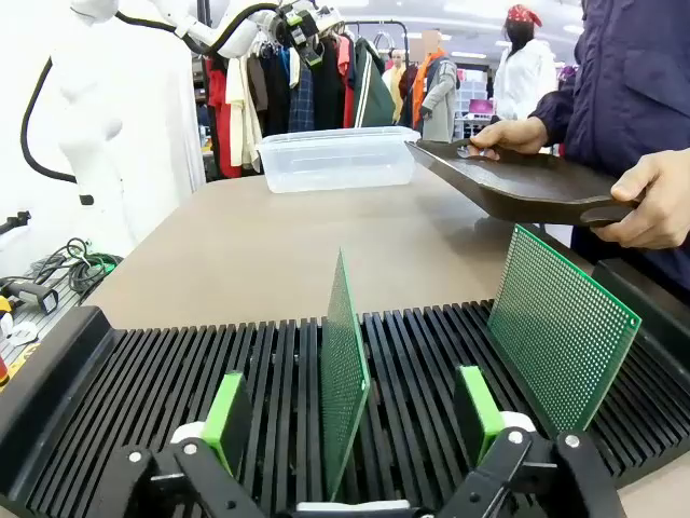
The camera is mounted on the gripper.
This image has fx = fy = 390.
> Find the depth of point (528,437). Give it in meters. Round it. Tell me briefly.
Somewhere near 0.09 meters.
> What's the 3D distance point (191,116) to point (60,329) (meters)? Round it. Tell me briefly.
It comes to 2.13 meters.
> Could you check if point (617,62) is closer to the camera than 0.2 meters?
No.
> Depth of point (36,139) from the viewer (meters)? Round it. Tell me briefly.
Depth: 1.04 meters.
